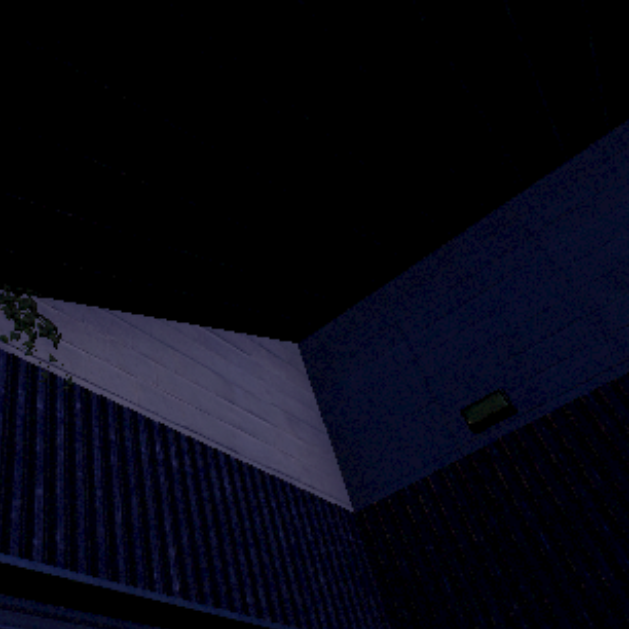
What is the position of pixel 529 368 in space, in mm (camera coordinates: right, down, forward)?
(2085, 546, 7237)

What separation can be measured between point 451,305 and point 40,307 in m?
4.86

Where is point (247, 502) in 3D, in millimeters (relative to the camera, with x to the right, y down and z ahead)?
(-628, 1671, 5878)

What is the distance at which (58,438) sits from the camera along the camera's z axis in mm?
4313

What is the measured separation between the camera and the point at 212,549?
16.7ft

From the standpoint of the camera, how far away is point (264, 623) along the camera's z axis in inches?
196

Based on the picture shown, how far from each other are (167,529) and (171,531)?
0.04m

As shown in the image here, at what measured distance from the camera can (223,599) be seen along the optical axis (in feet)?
15.9

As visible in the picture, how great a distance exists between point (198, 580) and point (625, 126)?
6520mm

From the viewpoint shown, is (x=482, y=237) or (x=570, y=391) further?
(x=482, y=237)

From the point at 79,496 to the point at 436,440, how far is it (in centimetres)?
429

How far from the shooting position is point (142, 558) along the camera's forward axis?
14.4ft

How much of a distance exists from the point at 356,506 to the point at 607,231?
3.91 m

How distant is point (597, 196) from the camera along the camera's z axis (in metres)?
7.68

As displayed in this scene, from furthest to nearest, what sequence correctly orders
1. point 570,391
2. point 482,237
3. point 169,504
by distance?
point 482,237 > point 570,391 > point 169,504

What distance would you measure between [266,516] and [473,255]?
4040mm

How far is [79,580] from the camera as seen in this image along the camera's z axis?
146 inches

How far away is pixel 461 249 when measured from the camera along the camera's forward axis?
8.35 m

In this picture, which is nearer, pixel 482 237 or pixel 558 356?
pixel 558 356

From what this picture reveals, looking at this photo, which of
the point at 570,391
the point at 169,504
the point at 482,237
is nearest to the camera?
the point at 169,504

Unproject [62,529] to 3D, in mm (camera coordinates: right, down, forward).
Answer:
(-1578, 1348, 3917)

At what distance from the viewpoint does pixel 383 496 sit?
24.6ft
